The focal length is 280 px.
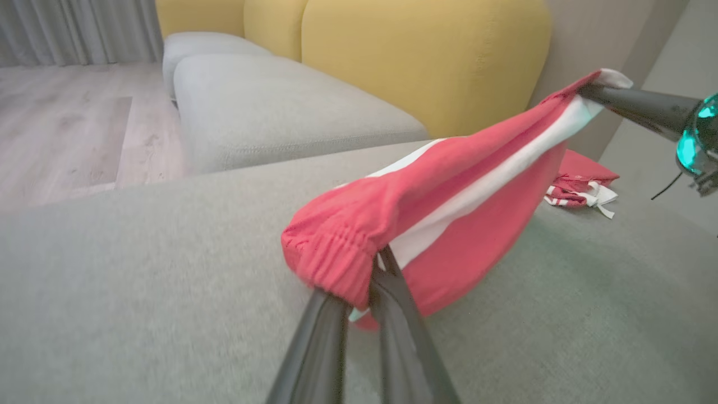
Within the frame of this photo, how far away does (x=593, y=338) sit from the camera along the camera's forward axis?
202mm

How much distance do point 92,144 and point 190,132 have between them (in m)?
0.890

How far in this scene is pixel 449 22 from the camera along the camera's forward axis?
26.65 inches

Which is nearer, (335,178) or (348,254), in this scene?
(348,254)

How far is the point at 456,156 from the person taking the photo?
13.0cm

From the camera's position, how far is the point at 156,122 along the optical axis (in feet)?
4.560

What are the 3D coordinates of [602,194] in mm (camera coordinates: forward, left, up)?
(387, -354, 28)

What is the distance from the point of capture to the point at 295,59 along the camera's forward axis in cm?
148.2

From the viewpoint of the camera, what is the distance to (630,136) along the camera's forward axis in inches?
34.09

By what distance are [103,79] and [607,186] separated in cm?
294.9

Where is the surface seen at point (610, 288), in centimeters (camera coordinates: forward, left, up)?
(24.6, -23.3, -6.9)

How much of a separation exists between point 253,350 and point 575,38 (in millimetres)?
1013

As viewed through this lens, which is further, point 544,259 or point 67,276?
point 544,259

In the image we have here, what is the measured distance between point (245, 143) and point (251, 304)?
1.334ft

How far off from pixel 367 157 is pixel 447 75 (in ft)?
1.509

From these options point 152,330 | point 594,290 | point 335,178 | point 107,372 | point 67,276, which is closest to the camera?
point 107,372

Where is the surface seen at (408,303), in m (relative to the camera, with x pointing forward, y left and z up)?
(0.074, -0.013, -0.024)

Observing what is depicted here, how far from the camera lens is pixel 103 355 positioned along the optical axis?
14.8 cm

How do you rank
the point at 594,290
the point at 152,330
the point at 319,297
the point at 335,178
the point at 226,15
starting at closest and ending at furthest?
the point at 319,297, the point at 152,330, the point at 594,290, the point at 335,178, the point at 226,15

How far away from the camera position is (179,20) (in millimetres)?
2013

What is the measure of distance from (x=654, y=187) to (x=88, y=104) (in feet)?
8.772

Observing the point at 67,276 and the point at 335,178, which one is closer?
the point at 67,276

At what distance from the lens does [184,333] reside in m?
0.164
